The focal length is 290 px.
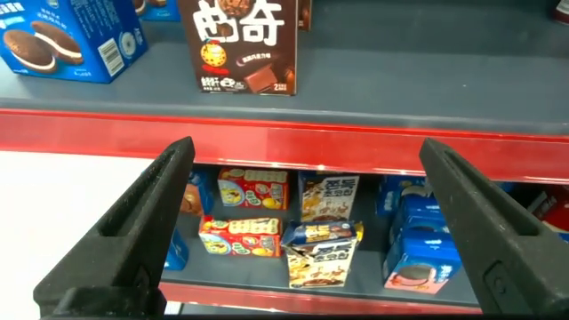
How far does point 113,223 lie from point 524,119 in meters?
0.289

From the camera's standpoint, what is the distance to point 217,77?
0.804 ft

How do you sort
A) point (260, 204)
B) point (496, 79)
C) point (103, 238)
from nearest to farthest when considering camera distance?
point (103, 238), point (496, 79), point (260, 204)

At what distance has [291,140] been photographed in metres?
0.235

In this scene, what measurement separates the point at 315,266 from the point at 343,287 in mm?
96

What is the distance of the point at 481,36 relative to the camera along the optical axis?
1.116 feet

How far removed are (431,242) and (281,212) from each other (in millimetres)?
294

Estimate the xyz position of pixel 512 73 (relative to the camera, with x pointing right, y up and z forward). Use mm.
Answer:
(224, 89, 283)

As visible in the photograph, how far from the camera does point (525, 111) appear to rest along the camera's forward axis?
0.785ft

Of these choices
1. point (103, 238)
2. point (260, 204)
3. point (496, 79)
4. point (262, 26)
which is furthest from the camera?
point (260, 204)

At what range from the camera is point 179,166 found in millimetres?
110

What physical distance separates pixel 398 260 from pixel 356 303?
12.2cm

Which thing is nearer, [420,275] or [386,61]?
[386,61]

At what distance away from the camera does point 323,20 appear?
14.55 inches

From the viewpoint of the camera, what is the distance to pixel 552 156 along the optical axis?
225 mm

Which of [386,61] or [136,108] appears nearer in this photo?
[136,108]

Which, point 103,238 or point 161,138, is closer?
point 103,238

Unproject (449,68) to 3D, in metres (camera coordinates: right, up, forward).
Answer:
(0.164, 0.094, 0.287)

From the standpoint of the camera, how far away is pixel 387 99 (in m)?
0.248

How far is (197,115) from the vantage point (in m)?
0.238

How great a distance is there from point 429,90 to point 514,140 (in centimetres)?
7.7

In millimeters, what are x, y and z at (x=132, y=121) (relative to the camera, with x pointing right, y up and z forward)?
(-126, 35, 237)

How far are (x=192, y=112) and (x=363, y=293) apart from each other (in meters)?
0.435
